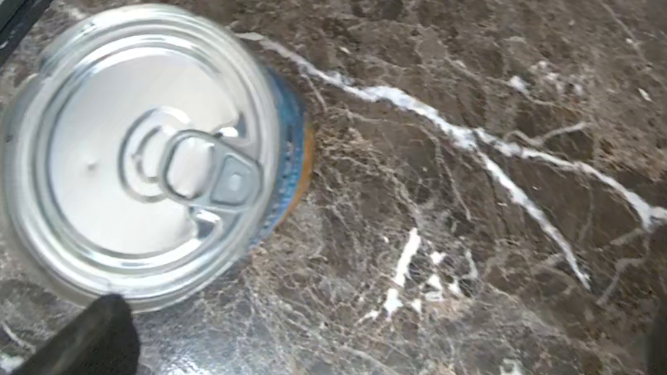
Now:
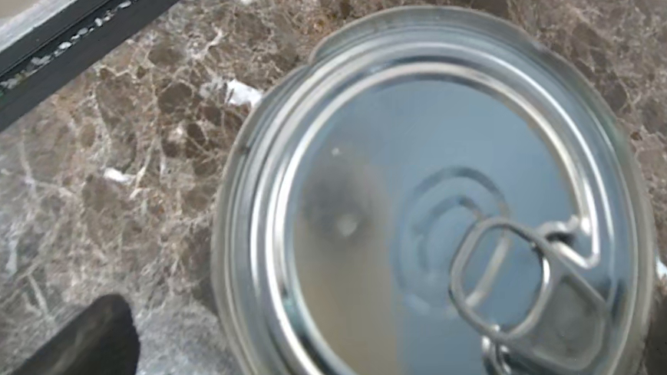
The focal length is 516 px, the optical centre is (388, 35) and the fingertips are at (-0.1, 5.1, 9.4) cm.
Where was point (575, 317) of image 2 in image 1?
[240, 174]
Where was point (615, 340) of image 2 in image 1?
[267, 181]
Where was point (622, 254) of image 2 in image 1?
[267, 126]
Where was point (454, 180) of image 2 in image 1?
[150, 119]
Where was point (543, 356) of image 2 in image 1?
[222, 204]
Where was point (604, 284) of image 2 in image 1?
[257, 148]
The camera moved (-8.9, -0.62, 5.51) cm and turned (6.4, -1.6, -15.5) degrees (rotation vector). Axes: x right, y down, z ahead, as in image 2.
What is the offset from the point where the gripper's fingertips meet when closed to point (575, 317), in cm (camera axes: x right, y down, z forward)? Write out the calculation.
Same point in image 1: (240, 174)
Lens distortion: small
Without the rotation = (240, 174) rotated by (-6.4, 1.6, 15.5) degrees = (211, 191)
Shift in x = 211 - 575 = -364 px
Pixels from centre = 211 - 388 = -177 px
Depth = (focal length · move right - pixels from centre · move ahead) / shift = (516 · (-8.9) - (-177) · 5.51) / (-364) = (-4592.4 - (-975.27)) / (-364) = -3617.13 / (-364) = 9.9 cm
Right of the camera ≈ 3.6 cm
Down from the camera ≈ 5.1 cm
Offset = (right, down, depth) - fingertips = (3.6, 5.1, 9.9) - (-0.1, 5.1, 9.4) = (3.7, 0.0, 0.5) cm
Would the fingertips close on that exact spot? maybe
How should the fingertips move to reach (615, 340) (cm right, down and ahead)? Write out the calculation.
Same point in image 1: (267, 181)
Lens distortion: small
Without the rotation = (267, 181) rotated by (-6.4, 1.6, 15.5) degrees = (235, 206)
Shift in x = 235 - 615 = -380 px
Pixels from centre = 235 - 388 = -153 px
Depth = (focal length · move right - pixels from centre · move ahead) / shift = (516 · (-8.9) - (-153) · 5.51) / (-380) = (-4592.4 - (-843.03)) / (-380) = -3749.37 / (-380) = 9.9 cm
Right of the camera ≈ 4.3 cm
Down from the camera ≈ 5.4 cm
Offset = (right, down, depth) - fingertips = (4.3, 5.4, 9.9) - (-0.1, 5.1, 9.4) = (4.4, 0.3, 0.5) cm
Would the fingertips close on that exact spot? maybe
